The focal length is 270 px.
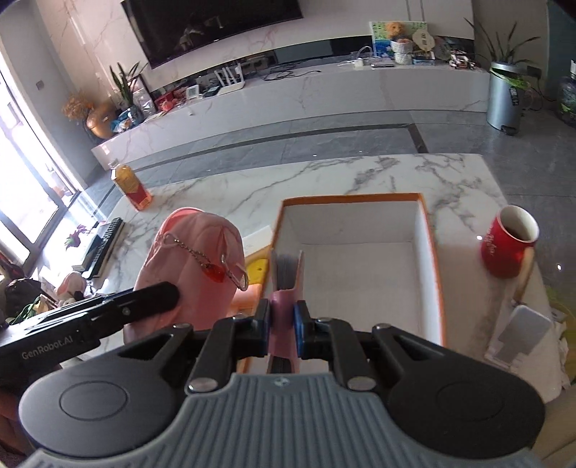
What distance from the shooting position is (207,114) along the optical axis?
1.74 meters

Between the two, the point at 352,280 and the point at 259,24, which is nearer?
the point at 352,280

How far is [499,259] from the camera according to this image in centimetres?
32.0

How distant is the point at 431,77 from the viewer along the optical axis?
125.7 centimetres

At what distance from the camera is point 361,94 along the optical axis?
147.1 cm

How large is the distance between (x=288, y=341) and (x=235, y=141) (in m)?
1.80

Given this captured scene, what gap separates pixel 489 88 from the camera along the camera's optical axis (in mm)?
1152

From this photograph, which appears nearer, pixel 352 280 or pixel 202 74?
pixel 352 280

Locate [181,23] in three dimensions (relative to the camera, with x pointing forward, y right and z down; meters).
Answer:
(1.290, -0.704, -1.493)

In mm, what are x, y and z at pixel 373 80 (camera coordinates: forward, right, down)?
(1380, 547, -989)

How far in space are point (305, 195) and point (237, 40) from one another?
5.286 ft

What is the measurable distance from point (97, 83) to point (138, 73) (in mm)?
534

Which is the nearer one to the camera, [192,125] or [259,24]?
[259,24]

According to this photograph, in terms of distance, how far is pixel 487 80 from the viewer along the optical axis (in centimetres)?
112.0

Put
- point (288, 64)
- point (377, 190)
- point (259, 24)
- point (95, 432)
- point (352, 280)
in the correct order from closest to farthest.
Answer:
point (95, 432) < point (352, 280) < point (377, 190) < point (259, 24) < point (288, 64)

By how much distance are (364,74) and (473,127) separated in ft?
2.45

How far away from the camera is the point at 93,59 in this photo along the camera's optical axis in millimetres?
1504

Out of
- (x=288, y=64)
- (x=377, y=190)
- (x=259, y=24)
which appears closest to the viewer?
(x=377, y=190)

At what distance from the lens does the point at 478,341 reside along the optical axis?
30.0cm

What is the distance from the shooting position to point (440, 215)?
45.7 cm

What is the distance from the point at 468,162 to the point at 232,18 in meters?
1.65

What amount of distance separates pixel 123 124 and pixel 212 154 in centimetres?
103.1

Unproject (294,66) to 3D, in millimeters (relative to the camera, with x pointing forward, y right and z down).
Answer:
(1647, 69, -1265)
